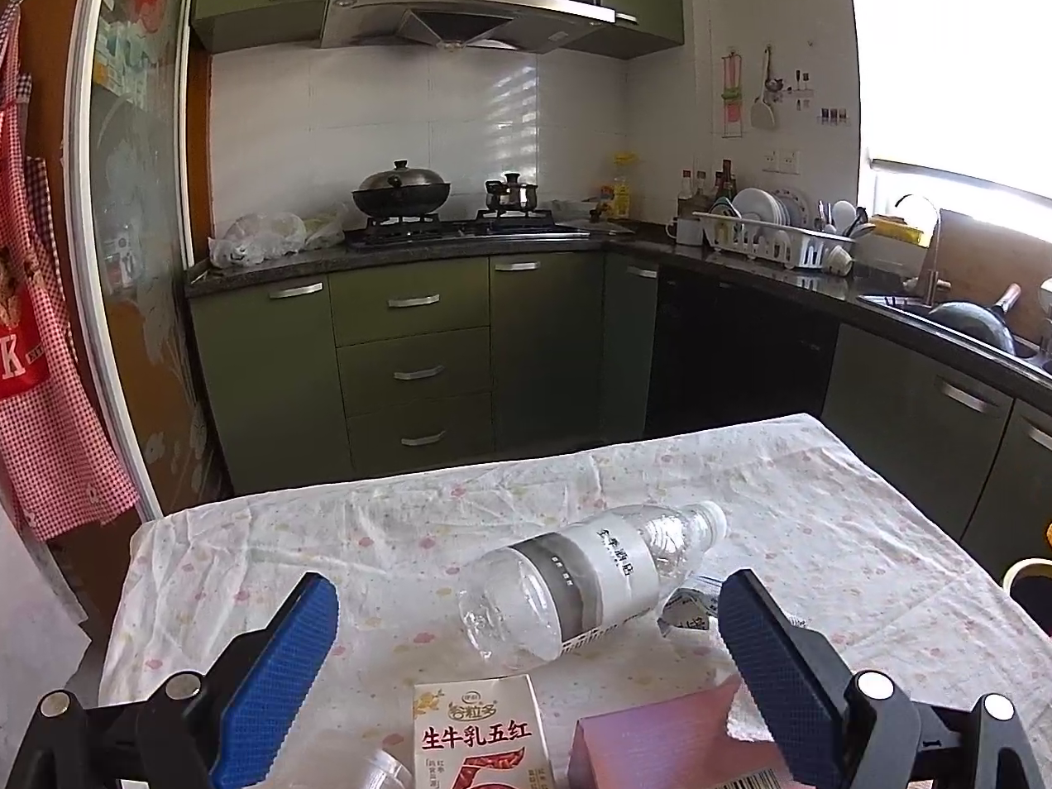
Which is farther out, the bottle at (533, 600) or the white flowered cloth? the white flowered cloth
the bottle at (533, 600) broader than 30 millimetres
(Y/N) Y
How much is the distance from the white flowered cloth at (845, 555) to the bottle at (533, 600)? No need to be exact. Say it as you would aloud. two hundred fifty millimetres
